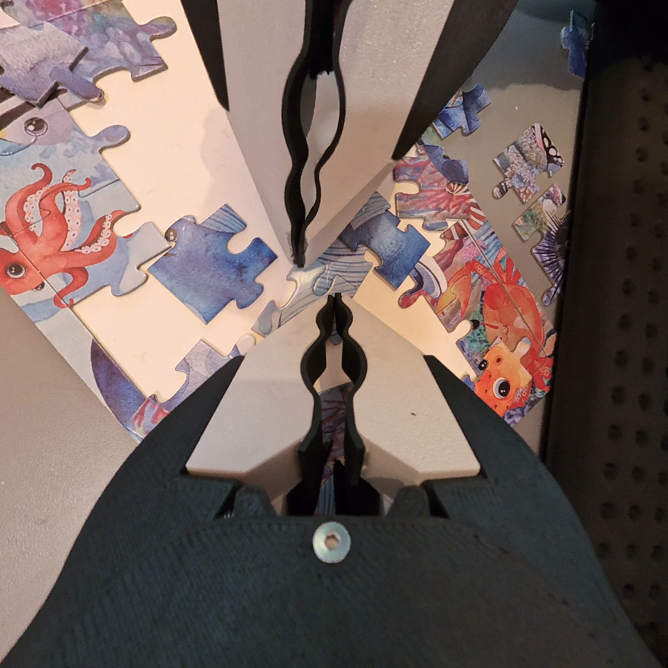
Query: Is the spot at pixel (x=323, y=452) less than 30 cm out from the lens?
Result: yes
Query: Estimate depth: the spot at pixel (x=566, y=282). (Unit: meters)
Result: Estimated at 0.194 m.
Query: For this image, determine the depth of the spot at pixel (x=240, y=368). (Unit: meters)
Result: The depth is 0.091 m.
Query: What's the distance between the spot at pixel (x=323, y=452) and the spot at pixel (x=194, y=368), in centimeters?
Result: Roughly 7.3 cm in a straight line.
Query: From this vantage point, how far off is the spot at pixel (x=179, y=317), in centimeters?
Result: About 13.8 cm from the camera.
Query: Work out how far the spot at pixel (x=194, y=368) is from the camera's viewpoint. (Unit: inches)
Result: It's about 5.4 in away.
